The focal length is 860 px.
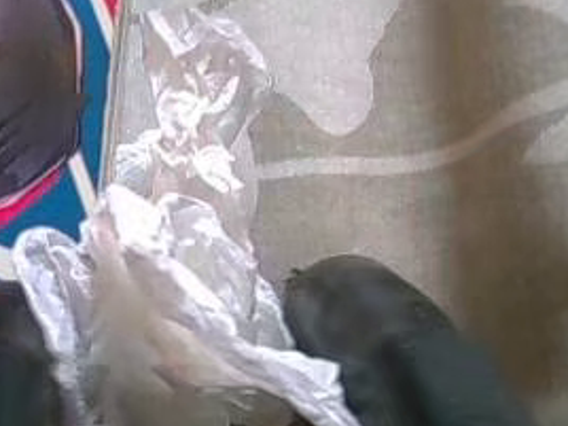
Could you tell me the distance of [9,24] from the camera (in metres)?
0.112

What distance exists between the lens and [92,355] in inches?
3.96

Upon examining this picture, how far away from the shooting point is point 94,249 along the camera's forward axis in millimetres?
104

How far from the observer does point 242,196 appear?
0.122 metres

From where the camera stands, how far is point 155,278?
0.097 meters

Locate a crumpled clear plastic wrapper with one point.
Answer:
[168,276]

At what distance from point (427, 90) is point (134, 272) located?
49 millimetres

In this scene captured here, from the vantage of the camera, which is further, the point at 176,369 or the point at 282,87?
the point at 282,87

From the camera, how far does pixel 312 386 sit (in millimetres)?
85

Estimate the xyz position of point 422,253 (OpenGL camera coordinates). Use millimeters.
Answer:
(18, -6, -115)

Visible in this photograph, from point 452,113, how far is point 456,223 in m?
0.015

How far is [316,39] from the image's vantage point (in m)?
0.123

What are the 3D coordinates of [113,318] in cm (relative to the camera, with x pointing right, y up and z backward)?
(-2.0, -1.3, -10.0)

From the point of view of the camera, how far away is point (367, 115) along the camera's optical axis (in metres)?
0.120

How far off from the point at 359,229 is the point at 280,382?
0.035 metres
